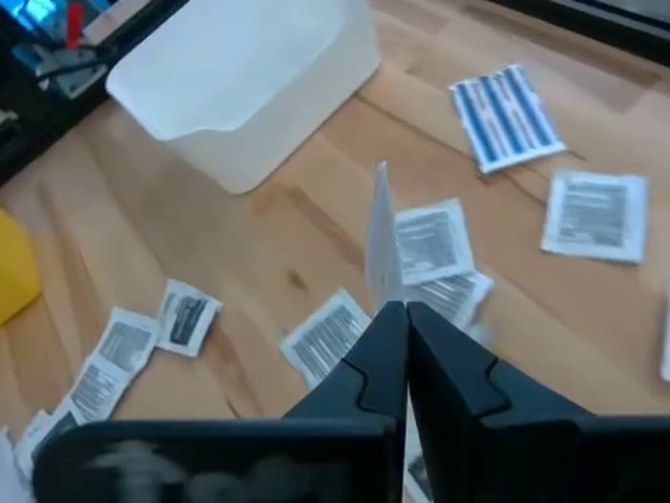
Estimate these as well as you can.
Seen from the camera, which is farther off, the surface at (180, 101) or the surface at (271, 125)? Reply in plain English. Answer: Farther: the surface at (180, 101)
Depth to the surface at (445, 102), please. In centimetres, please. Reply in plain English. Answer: Depth: 34.0 cm.
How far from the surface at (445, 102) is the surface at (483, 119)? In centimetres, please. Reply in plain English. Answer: 3.7 cm or so.
